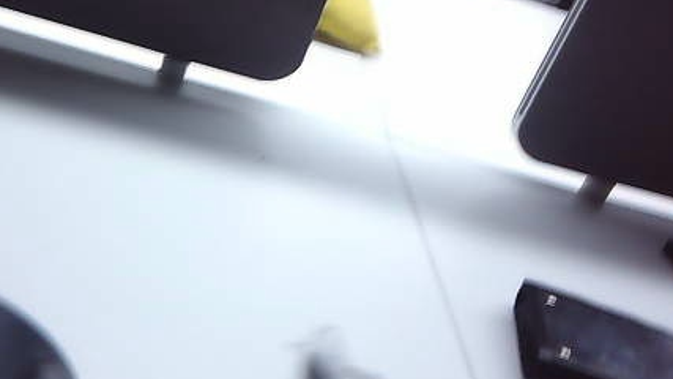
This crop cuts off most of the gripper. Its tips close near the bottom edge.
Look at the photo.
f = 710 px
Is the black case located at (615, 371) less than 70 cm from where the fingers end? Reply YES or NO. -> YES
